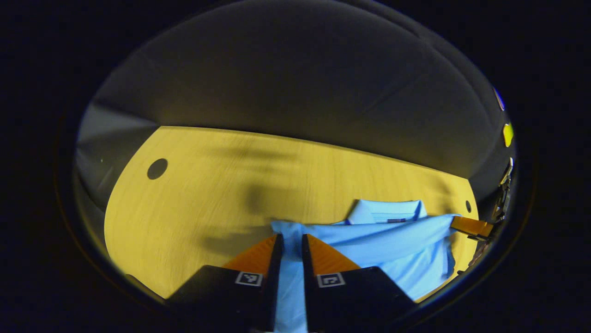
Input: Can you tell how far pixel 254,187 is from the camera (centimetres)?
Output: 22.6cm
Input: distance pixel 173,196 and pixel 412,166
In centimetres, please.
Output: 53.3cm
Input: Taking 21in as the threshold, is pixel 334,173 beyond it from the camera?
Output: no
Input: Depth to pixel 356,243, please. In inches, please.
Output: 6.3in
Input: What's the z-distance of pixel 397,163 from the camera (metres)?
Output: 0.298m
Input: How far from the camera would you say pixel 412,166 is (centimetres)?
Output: 29.7cm
